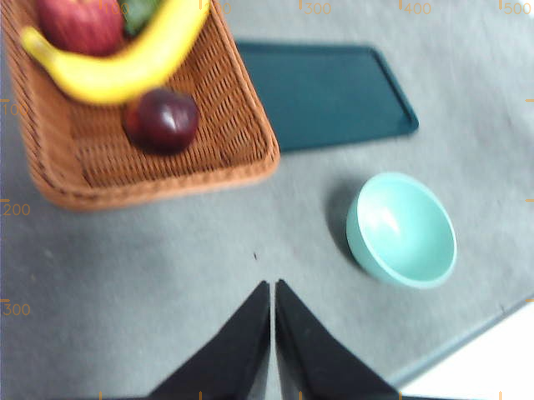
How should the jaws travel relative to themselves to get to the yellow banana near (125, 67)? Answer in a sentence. 13.1 cm left, 6.3 cm up and 25.1 cm forward to get there.
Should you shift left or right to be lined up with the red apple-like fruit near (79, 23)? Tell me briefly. Going by the photo, left.
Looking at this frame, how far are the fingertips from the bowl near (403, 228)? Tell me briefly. Close to 36.4 cm.
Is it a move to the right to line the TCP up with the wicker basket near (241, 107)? no
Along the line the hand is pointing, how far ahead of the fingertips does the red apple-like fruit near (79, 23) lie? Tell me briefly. Around 24.3 cm to go.
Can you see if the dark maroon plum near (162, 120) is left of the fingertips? yes
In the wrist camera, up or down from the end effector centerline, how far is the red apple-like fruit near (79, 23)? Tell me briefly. Roughly 9.8 cm up.
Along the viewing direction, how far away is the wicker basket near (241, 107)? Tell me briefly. 36.8 cm.
